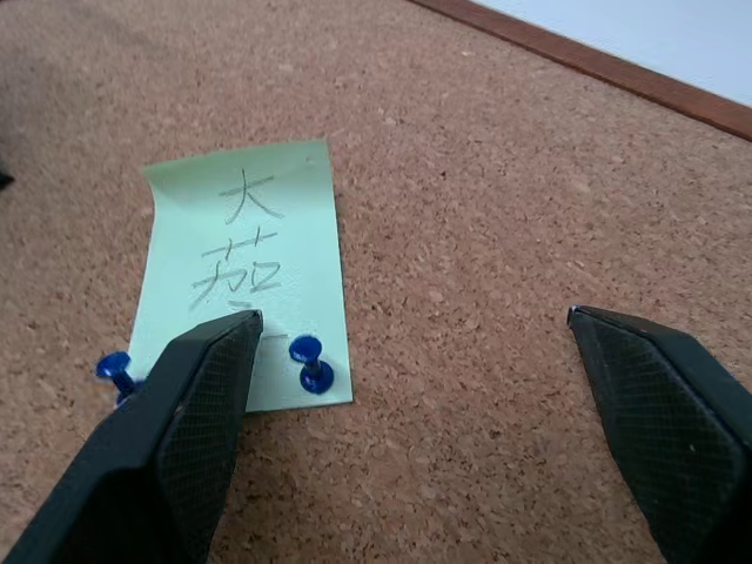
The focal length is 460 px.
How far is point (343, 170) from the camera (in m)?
0.14
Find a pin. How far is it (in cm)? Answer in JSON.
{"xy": [317, 375], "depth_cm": 9.7}
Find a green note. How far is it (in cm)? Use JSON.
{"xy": [243, 234], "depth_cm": 12.6}
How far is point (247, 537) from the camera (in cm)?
8.2
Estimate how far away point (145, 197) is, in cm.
13.5
